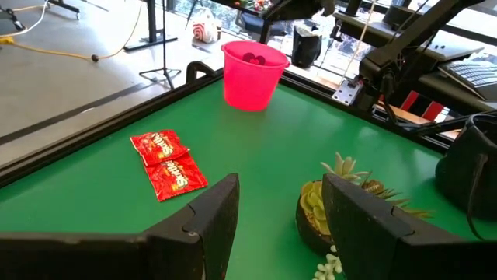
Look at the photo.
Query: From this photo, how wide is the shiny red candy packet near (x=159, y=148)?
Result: 2.7 inches
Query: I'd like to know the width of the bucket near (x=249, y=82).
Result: 4.8 inches
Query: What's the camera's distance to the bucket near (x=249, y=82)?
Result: 20.5 inches
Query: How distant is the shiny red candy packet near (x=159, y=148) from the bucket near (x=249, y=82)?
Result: 8.9 inches
